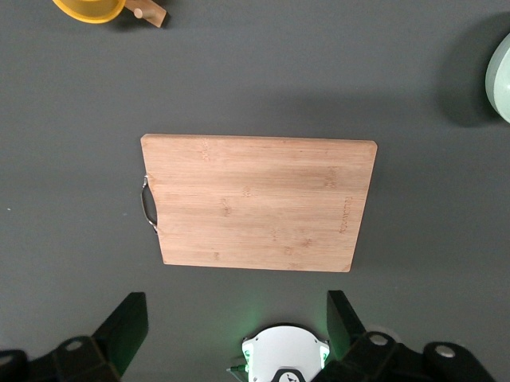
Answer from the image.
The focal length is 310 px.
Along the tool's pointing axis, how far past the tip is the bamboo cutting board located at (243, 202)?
316mm
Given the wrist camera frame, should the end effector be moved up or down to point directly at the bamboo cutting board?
Up
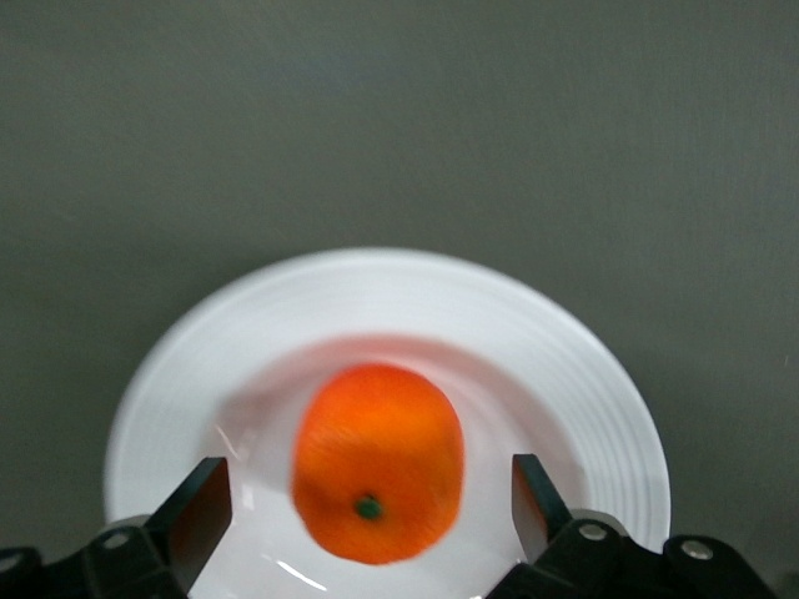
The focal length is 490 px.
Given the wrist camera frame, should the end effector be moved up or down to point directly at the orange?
Up
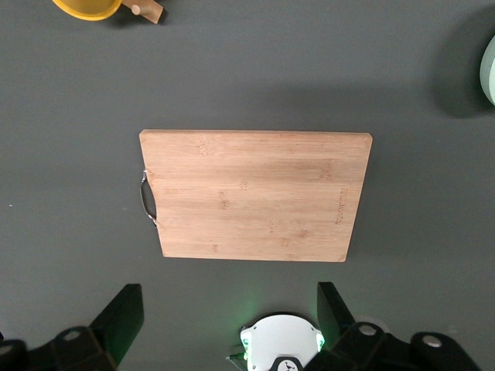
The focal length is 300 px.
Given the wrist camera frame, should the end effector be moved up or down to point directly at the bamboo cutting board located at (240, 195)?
Up
